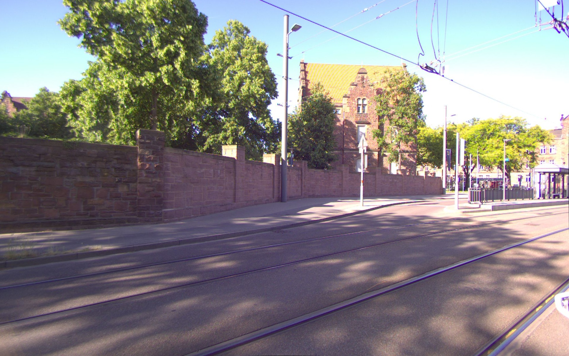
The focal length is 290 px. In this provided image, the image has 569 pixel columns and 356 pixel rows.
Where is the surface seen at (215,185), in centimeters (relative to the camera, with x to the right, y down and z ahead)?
(-287, 21, 1169)

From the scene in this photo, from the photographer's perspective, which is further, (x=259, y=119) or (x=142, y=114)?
(x=259, y=119)

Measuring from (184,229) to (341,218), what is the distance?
607 cm

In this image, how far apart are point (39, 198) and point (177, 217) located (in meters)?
3.57

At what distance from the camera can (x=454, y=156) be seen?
15.9 metres

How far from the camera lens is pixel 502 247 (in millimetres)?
6860

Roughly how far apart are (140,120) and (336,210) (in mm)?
14225

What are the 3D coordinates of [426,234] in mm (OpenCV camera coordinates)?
(4034, 1508, 8392)

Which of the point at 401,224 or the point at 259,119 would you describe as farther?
the point at 259,119

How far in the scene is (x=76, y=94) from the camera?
15.6 metres

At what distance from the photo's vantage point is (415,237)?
800cm

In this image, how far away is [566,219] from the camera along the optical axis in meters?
12.1

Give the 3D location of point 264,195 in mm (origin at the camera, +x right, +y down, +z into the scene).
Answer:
(-1210, 825, 15755)

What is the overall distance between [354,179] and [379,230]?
16741mm

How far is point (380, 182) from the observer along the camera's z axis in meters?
28.3

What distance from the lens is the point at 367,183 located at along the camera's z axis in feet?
87.9

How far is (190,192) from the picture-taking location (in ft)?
33.8

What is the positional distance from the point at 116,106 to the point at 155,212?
8.86m

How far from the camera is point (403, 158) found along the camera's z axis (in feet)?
146

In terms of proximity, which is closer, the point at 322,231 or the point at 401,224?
the point at 322,231

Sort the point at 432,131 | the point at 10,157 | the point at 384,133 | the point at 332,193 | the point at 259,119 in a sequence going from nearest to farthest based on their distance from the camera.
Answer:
the point at 10,157 → the point at 332,193 → the point at 259,119 → the point at 384,133 → the point at 432,131

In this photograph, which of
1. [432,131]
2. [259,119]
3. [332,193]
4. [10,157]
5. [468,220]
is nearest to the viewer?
[10,157]

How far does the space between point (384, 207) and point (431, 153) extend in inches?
1954
